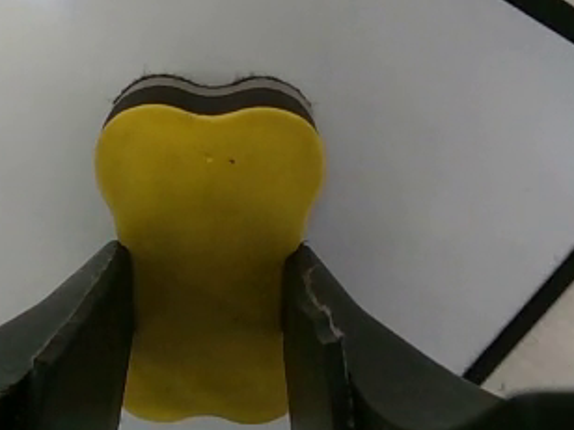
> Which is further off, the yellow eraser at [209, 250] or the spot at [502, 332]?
spot at [502, 332]
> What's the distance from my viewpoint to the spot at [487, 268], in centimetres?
17.6
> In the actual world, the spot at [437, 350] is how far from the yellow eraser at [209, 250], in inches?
3.0
